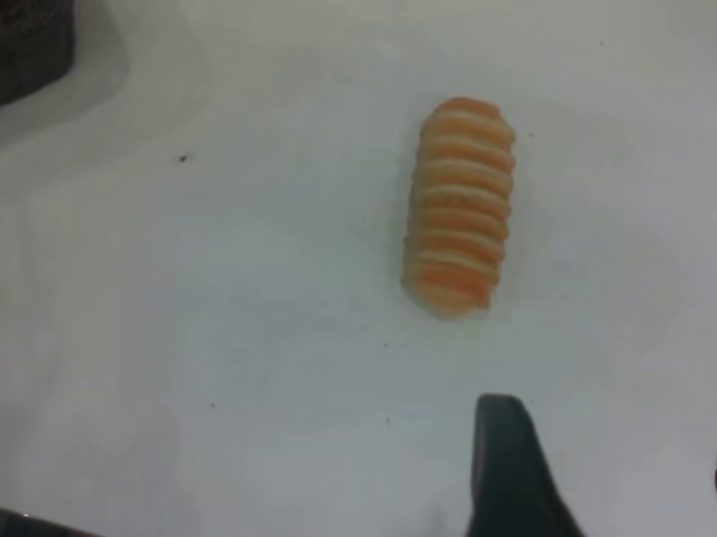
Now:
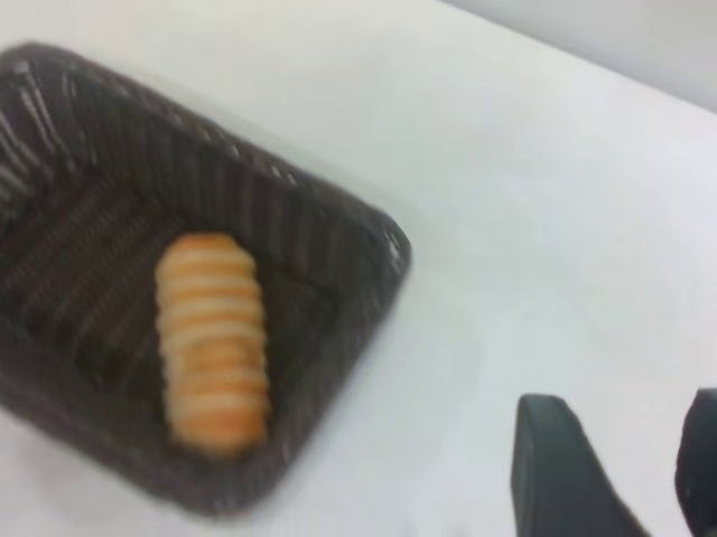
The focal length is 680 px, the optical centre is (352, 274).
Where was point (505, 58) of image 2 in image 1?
out of view
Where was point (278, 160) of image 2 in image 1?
out of view
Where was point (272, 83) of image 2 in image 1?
out of view
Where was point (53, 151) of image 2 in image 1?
out of view
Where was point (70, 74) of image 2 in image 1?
out of view
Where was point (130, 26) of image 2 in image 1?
out of view
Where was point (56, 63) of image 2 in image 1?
out of view
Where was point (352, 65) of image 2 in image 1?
out of view
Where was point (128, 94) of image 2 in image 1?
out of view
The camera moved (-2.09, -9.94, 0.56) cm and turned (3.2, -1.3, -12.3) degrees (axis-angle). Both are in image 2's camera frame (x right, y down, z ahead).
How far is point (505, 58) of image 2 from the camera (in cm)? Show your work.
Match in image 1: out of view, so can't triangulate
Estimated depth ≈ 57.6 cm
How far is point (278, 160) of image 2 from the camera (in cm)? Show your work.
Match in image 1: out of view, so can't triangulate
Estimated depth ≈ 40.3 cm
